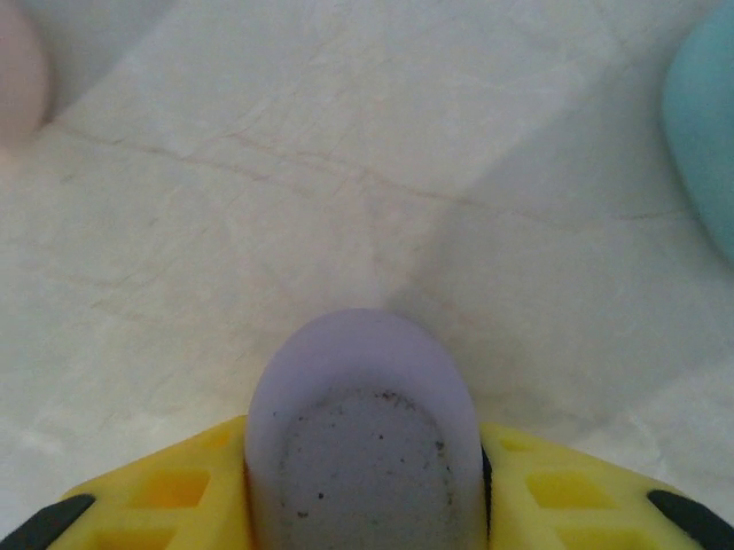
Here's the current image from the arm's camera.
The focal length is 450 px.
I'm trying to figure out how much farther back the point at (650, 370) is than the point at (428, 435). Any idea? Use a full sentence.
How much farther the point at (650, 370) is than the point at (428, 435) from the camera: 2.6 cm.

Give me the depth of the point at (478, 464). Use a full sentence.
The distance between the camera and the point at (478, 464) comes out to 7.1 cm.

Estimate the distance that separates the point at (479, 186) and the point at (133, 305). Use a full sentence.
The Euclidean distance from the point at (479, 186) to the point at (133, 305) measures 7.9 cm.

